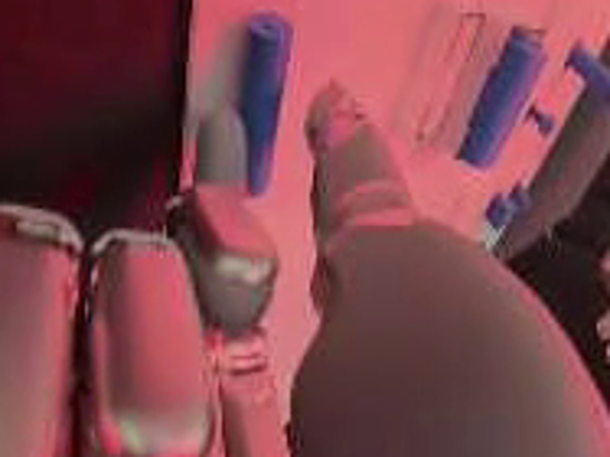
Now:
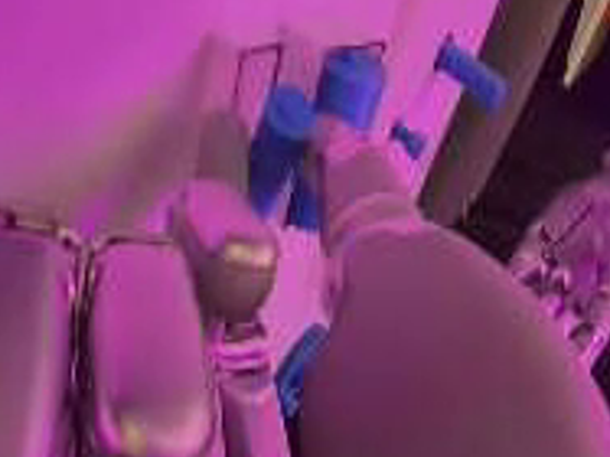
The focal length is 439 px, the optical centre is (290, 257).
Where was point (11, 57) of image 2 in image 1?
out of view
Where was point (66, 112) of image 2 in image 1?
[355, 16]
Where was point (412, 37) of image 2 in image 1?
[552, 34]
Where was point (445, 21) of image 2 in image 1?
[575, 27]
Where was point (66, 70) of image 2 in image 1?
out of view
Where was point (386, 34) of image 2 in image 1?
[536, 26]
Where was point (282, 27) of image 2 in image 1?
[478, 1]
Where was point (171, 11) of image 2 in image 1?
out of view
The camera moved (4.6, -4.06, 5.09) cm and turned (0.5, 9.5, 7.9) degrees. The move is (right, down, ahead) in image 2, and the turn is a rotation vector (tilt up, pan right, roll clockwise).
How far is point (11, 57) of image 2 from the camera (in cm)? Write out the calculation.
In image 1: out of view, so can't triangulate
Depth by eye ≈ 8.3 cm
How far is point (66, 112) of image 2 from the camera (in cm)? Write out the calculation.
In image 1: (355, 16)
Lens distortion: too large to triangulate
Depth by eye ≈ 10.2 cm
